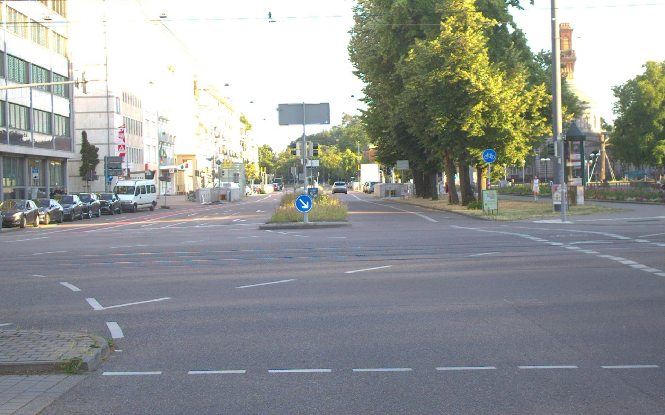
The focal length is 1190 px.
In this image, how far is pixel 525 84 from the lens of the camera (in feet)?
196

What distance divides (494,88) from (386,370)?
156ft

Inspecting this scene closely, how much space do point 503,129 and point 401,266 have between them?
128ft

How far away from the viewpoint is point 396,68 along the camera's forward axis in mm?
74288

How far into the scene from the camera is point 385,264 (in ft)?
70.9

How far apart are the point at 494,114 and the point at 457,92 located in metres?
2.54

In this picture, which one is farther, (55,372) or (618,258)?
(618,258)

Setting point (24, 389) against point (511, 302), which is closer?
point (24, 389)

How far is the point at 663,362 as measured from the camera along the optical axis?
34.2ft

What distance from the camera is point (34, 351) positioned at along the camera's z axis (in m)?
10.7

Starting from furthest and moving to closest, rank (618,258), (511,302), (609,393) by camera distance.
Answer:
(618,258), (511,302), (609,393)

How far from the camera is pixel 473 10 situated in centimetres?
5987

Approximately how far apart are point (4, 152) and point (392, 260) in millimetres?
60861

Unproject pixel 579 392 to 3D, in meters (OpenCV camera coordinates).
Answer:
(1.89, 1.43, 8.99)

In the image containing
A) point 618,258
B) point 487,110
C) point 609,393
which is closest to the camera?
point 609,393

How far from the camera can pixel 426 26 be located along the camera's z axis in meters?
68.3

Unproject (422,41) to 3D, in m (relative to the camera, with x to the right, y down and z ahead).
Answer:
(5.40, -9.41, 69.33)

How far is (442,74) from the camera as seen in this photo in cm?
5970

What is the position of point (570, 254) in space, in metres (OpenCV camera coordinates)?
(4.62, 0.97, 22.85)

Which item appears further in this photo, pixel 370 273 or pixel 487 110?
pixel 487 110

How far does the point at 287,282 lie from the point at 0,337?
278 inches

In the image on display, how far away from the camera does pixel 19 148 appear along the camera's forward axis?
79.6m

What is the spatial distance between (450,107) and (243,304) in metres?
45.3
